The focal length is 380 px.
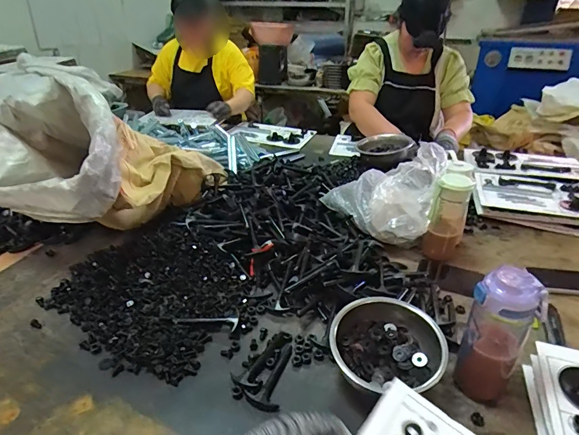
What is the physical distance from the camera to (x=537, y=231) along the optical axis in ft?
3.209

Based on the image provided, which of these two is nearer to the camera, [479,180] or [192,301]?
[192,301]

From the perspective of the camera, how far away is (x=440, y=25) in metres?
1.376

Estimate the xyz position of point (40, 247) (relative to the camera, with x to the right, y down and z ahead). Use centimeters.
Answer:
(-59.7, 7.2, 90.7)

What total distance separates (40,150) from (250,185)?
1.704 ft

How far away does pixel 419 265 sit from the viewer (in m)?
0.859

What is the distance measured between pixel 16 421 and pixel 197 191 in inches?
25.48

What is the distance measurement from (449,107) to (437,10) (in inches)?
15.25

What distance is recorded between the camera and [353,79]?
1573 millimetres

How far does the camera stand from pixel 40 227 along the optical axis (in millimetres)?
932

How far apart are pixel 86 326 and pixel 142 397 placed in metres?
0.196

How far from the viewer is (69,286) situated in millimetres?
770

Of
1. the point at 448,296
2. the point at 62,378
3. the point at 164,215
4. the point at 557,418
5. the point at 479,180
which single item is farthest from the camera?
the point at 479,180

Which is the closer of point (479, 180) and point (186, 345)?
point (186, 345)

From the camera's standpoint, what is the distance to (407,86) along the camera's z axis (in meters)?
1.600

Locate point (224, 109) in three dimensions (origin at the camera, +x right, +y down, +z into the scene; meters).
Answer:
(-0.285, -0.475, 1.663)

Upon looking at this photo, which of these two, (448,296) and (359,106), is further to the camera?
(359,106)

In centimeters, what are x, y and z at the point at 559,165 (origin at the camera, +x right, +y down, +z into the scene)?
(92.5, -17.8, 129.8)

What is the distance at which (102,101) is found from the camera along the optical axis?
0.712 m

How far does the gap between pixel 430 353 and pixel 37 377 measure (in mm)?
645

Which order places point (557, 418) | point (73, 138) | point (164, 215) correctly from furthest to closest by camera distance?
point (164, 215)
point (73, 138)
point (557, 418)

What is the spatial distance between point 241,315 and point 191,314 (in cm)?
9.5

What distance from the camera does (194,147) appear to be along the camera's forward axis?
49.86 inches
